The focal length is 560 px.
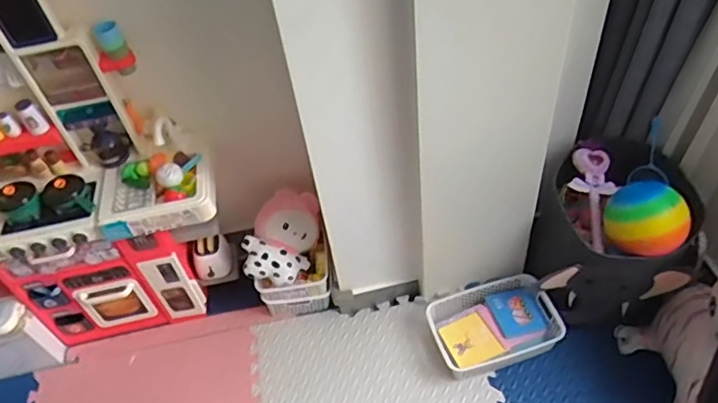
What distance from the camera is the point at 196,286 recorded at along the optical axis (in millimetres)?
1425

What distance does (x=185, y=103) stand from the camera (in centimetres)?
123.7

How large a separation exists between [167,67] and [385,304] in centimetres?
78.7

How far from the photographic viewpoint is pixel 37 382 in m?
1.419

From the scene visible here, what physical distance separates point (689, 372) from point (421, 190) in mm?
658

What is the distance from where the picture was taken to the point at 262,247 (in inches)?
53.95

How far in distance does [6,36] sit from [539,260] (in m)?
1.232

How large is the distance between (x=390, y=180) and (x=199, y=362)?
2.322 ft

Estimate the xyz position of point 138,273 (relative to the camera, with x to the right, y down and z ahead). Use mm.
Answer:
(-528, 172, 1342)

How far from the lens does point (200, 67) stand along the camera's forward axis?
1156 mm

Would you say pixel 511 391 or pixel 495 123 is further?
pixel 511 391

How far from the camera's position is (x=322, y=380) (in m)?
1.381

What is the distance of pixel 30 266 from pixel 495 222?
1067 millimetres

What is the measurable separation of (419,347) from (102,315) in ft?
2.644

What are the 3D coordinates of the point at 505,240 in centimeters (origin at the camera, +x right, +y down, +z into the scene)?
(36.3, 9.7, 138.9)

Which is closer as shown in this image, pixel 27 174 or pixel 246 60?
pixel 246 60

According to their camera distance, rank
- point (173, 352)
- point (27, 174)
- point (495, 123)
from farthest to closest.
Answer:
point (173, 352) → point (27, 174) → point (495, 123)

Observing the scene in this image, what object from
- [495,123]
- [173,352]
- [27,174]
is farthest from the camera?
[173,352]

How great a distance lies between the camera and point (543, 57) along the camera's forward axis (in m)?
0.977

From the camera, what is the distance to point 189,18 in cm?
105.3

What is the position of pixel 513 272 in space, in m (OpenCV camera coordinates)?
(0.393, 0.180, 1.429)

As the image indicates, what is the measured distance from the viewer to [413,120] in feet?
3.419

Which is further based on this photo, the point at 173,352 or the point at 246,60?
the point at 173,352
